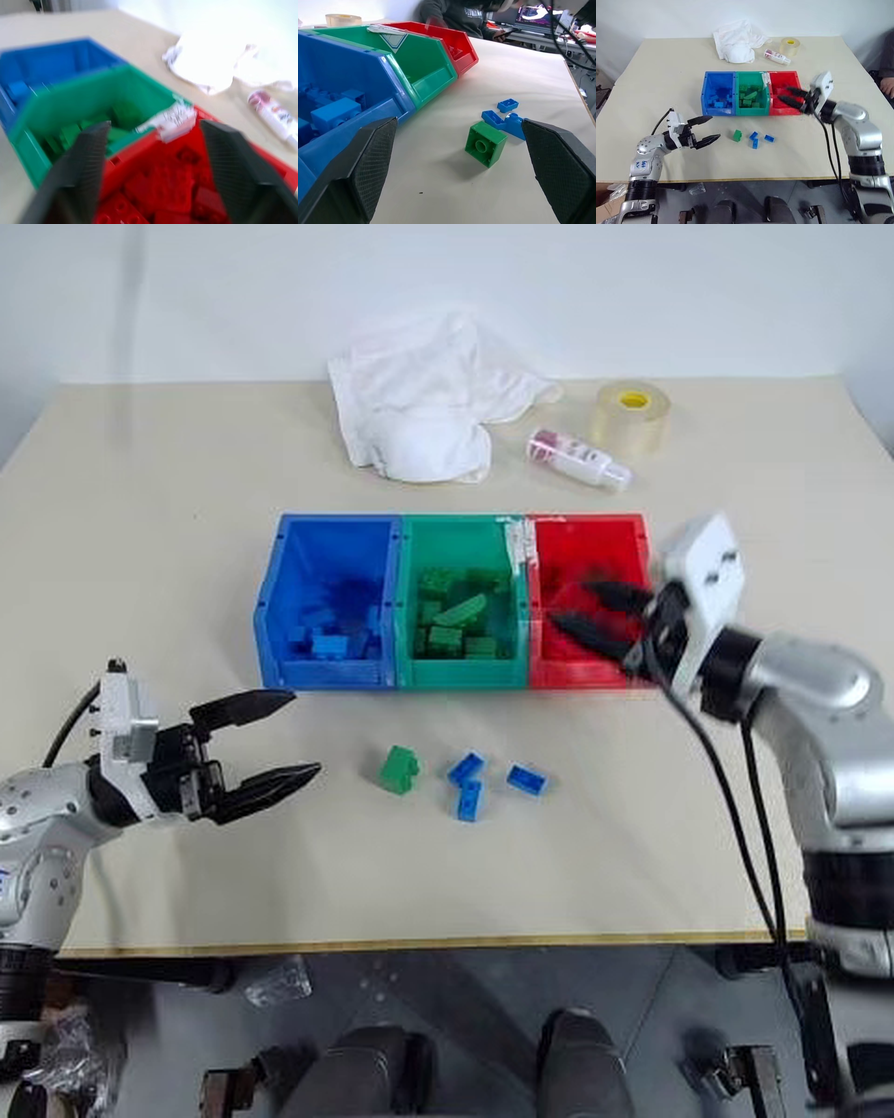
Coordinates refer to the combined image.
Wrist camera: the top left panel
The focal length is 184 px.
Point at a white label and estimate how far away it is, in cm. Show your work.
Location: (174, 119)
Endpoints: (160, 112), (176, 138)
Size in the image = √((176 - 160)² + (138 - 112)²) = 31 px
Physical size ≈ 3.3 cm
Distance from the camera = focal length · physical size / size in the image = 184 · 3.3 / 31 = 19.6 cm
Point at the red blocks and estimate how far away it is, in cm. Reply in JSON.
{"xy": [172, 187], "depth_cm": 17.7}
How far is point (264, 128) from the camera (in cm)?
35.0
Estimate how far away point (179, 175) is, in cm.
18.8
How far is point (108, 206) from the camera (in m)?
0.161
